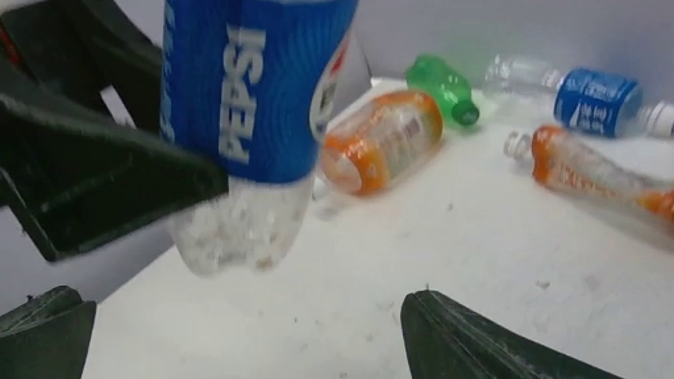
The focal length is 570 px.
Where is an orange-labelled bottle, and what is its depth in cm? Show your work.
Position in the image: (378, 144)
Edges: (326, 181), (436, 106)
Span in pixels = sqrt((436 - 326)**2 + (181 - 106)**2) = 133 px
Real span ~ 16.2 cm
Depth = focal length * real span / span in pixels = 570 * 16.2 / 133 = 69.4 cm
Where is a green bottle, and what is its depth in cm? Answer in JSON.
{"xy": [433, 78], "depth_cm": 77.9}
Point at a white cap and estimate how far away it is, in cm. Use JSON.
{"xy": [665, 117], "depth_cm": 58.0}
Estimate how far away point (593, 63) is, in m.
0.640
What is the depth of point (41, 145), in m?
0.221
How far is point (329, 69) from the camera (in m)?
0.180
